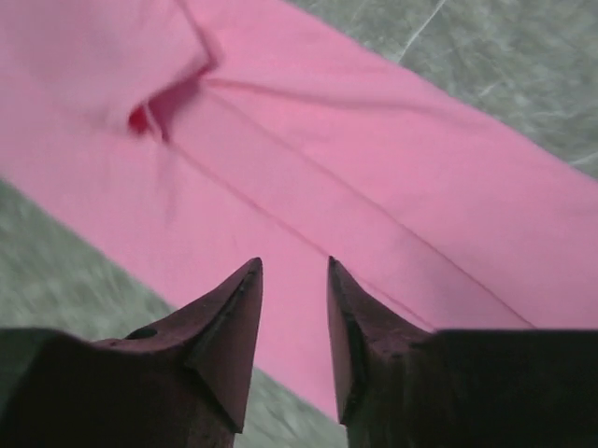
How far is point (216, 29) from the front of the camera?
27.8 centimetres

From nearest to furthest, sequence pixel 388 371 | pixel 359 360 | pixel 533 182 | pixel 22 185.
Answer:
pixel 388 371
pixel 359 360
pixel 533 182
pixel 22 185

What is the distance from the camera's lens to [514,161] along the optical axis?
24.7 cm

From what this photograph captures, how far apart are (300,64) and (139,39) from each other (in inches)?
5.32

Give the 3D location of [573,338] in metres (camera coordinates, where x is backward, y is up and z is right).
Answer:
(-0.034, -0.011, 0.025)

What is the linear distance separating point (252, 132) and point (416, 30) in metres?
0.140

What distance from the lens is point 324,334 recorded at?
28.6cm

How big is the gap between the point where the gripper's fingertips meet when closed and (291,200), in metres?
0.138

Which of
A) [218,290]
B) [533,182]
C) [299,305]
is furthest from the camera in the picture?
[299,305]

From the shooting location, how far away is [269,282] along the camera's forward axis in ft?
0.952

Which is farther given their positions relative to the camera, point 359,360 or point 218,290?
point 218,290

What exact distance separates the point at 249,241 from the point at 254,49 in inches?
5.74

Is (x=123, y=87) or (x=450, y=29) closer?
(x=450, y=29)

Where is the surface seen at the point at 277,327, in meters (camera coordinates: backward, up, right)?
(-0.292, -0.083, -0.023)

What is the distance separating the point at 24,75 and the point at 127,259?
0.179 meters

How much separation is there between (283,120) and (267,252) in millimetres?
101

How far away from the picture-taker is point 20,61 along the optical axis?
0.307 metres

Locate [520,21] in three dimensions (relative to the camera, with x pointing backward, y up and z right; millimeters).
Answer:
(-249, 138, 147)

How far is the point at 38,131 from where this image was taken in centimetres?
31.0

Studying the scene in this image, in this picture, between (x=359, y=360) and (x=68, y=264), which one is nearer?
(x=359, y=360)

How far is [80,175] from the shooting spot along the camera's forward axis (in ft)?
1.019

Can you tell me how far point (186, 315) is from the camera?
0.292 ft

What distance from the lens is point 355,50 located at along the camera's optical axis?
260mm

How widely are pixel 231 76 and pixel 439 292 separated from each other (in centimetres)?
22.5

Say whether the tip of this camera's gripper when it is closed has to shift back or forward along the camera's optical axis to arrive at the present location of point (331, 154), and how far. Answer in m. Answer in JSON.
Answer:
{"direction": "forward", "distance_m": 0.122}

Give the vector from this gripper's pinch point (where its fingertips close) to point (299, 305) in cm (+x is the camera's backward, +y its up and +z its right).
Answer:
(-13.8, -4.7, 0.0)

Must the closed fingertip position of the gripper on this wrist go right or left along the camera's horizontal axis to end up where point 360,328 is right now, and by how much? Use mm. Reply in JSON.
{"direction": "right", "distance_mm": 17}
